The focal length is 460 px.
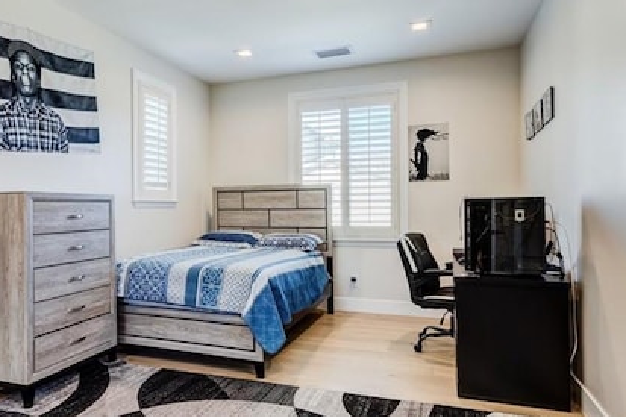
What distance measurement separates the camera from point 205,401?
2638 millimetres

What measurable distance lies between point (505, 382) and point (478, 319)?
14.7 inches

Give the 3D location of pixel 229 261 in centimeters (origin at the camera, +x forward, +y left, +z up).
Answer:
(340, 63, -39)

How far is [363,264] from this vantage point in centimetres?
502

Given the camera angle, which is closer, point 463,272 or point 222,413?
point 222,413

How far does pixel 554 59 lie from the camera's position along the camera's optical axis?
327cm

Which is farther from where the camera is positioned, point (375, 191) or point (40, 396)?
point (375, 191)

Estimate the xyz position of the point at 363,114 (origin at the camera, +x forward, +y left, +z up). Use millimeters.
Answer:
(5023, -521, 1014)

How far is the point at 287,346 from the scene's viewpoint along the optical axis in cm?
376

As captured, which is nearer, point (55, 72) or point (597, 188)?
point (597, 188)

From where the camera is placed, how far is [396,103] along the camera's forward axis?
4941 mm

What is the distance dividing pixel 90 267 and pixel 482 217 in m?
2.50

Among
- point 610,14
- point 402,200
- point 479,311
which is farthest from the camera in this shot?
point 402,200

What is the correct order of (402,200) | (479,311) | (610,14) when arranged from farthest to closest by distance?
1. (402,200)
2. (479,311)
3. (610,14)

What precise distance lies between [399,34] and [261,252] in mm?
2280

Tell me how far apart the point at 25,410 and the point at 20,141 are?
5.41ft

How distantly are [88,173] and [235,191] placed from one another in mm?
1946

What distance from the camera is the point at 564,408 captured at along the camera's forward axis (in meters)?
2.63

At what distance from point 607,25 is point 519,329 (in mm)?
1611

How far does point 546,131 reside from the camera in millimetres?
3525

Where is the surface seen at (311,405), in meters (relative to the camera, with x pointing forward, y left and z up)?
(2.62, 0.02, -1.11)

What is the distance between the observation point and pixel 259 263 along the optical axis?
341 cm

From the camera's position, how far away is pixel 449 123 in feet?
15.7
